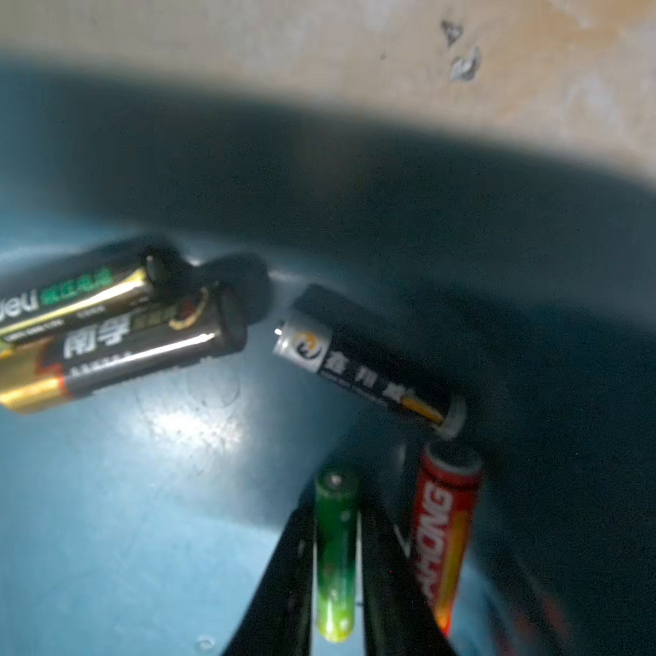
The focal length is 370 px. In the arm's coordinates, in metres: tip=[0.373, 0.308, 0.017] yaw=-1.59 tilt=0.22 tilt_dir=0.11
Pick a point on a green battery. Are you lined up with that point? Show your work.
Green battery: pixel (338, 481)
Where the gripper would land: (339, 535)
Offset right in the image ≈ 0.000 m
Offset up in the image ≈ 0.019 m
Image right, in the arm's axes = (cos(yaw), sin(yaw)) = (cos(-1.59), sin(-1.59)) = (-0.019, -1.000)
Image up, in the arm's axes = (-sin(yaw), cos(yaw)) = (1.000, -0.019)
Move = offset right × image right + offset up × image up = 0.000 × (-0.019, -1.000) + 0.019 × (1.000, -0.019) = (0.019, 0.000) m
New position = tip + move = (0.373, 0.308) + (0.019, 0.000) = (0.392, 0.308) m
Distance to move = √(0.019² + 0.000²) = 0.019 m
Lined up (within 0.02 m)? 0.019 < 0.02, so yes
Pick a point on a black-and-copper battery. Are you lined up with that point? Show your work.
Black-and-copper battery: pixel (163, 335)
Where the gripper would land: (339, 535)
Offset right in the image ≈ -0.034 m
Offset up in the image ≈ 0.053 m
Image right, in the arm's axes = (cos(yaw), sin(yaw)) = (cos(-1.59), sin(-1.59)) = (-0.019, -1.000)
Image up, in the arm's axes = (-sin(yaw), cos(yaw)) = (1.000, -0.019)
Move = offset right × image right + offset up × image up = -0.034 × (-0.019, -1.000) + 0.053 × (1.000, -0.019) = (0.054, 0.033) m
New position = tip + move = (0.373, 0.308) + (0.054, 0.033) = (0.427, 0.341) m
Distance to move = √(0.054² + 0.033²) = 0.063 m
Lined up (within 0.02 m)? 0.063 ≥ 0.02, so no
